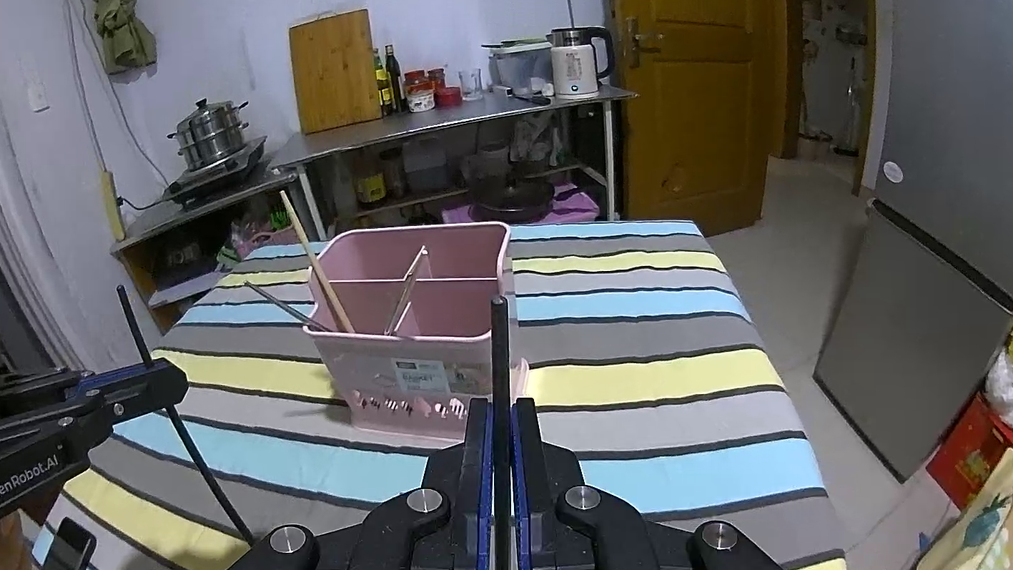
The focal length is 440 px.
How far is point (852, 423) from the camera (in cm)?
94.5
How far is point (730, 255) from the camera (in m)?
1.73
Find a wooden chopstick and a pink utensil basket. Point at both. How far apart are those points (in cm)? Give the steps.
Wooden chopstick: pixel (327, 288), depth ≈ 32.0 cm
Pink utensil basket: pixel (414, 382), depth ≈ 30.5 cm
Gap across the image ≈ 9.8 cm
Depth gap = 32.0 - 30.5 = 1.5 cm
Total distance = √(gap across the image² + depth gap²) = √(9.8² + 1.5²) = 9.9 cm
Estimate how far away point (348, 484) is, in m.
0.30
